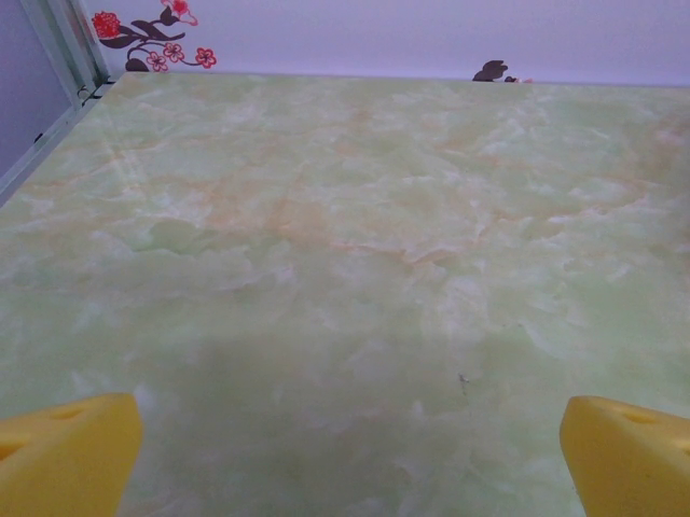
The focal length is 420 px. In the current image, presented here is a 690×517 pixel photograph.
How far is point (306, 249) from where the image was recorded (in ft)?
0.780

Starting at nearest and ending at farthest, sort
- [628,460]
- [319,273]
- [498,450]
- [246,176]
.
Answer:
[628,460] < [498,450] < [319,273] < [246,176]

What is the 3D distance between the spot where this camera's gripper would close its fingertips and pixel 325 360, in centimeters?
9.7

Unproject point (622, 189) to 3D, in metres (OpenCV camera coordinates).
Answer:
(0.184, -0.046, 0.278)

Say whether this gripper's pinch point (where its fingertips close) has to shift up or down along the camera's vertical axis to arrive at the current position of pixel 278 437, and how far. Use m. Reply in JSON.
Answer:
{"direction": "down", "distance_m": 0.041}

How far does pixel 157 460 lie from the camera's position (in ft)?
0.527

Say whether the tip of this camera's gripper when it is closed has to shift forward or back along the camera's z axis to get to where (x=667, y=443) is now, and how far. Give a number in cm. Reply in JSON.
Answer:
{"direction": "back", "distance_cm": 2.6}

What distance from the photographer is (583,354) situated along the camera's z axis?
0.635 feet

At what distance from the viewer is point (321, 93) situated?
364 millimetres

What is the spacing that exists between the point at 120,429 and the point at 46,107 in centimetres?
41.4

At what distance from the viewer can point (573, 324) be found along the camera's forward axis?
0.673 ft

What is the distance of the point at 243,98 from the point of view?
14.00 inches

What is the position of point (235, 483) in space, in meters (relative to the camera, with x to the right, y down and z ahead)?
(-0.041, 0.083, 0.156)

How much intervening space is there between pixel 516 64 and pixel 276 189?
0.955ft

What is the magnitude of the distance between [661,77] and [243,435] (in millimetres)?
497

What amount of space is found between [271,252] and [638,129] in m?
0.304

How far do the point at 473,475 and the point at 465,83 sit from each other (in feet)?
1.090

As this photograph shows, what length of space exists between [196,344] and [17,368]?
3.04 inches

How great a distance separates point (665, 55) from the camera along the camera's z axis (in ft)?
1.311

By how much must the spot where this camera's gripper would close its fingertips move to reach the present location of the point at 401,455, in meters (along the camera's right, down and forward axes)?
(0.021, 0.046, 0.068)

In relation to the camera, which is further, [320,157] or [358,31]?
[358,31]

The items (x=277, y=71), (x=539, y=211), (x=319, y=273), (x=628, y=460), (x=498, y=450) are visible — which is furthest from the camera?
(x=277, y=71)

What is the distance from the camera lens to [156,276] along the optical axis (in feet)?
0.731

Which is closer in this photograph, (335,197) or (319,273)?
(319,273)

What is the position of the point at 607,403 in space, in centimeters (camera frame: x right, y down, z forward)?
(5.2, 2.9, 8.3)

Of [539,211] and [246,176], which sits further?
[246,176]

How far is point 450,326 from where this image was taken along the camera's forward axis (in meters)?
0.203
